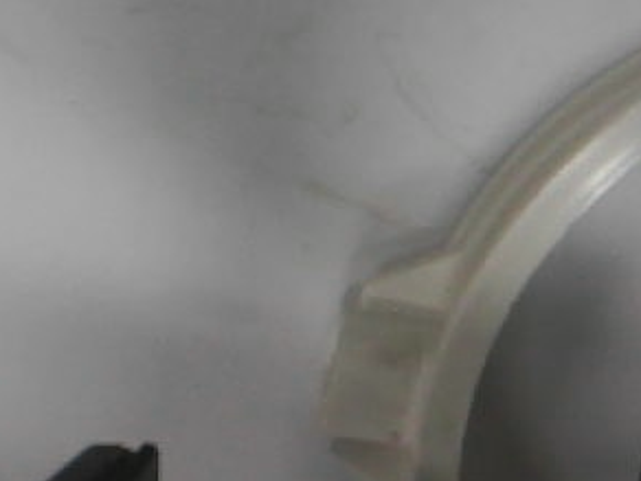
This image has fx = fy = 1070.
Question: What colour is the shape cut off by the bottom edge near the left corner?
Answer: Black

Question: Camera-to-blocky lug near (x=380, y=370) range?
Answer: 14.9 centimeters

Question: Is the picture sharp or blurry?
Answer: Blurry and soft

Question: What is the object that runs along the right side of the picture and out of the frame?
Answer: It is part of a curved, ring-like piece with a blocky lug on its outer edge.

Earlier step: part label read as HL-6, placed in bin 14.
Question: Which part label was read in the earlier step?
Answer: HL-6

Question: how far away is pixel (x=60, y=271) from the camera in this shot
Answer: 14.9 centimeters

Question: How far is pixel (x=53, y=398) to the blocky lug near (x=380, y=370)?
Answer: 4.6 centimeters

